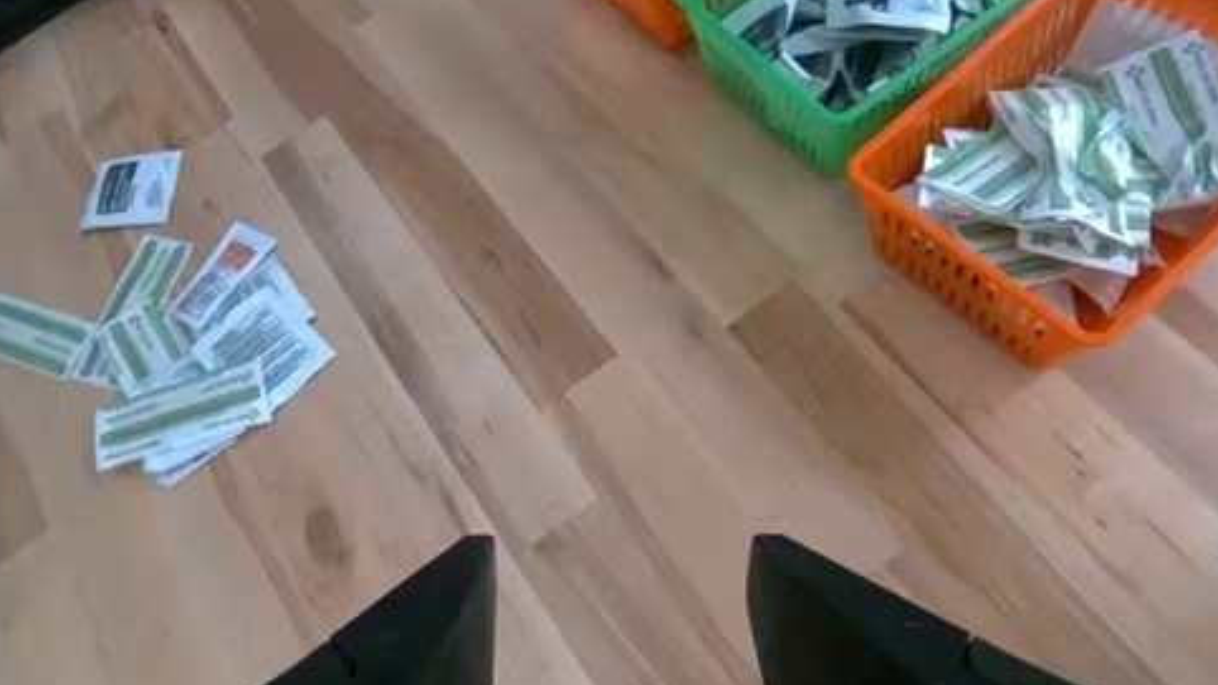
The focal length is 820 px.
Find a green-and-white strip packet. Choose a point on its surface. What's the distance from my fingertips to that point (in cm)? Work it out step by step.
Where the fingertips would meet: at (634, 565), depth ≈ 10.9 cm
Green-and-white strip packet: at (26, 334), depth ≈ 44.2 cm
Forward = object depth − fingertip depth = 44.2 − 10.9 = 33.3 cm
Right of the fingertips ≈ -29.9 cm
Down from the fingertips ≈ -6.8 cm
Total distance = √(forward² + right² + down²) = √(33.3² + (-29.9)² + (-6.8)²) = 45.3 cm
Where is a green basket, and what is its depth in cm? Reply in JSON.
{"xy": [825, 132], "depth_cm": 33.5}
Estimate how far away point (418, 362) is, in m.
0.385
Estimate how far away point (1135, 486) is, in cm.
30.1
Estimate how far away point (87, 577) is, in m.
0.379
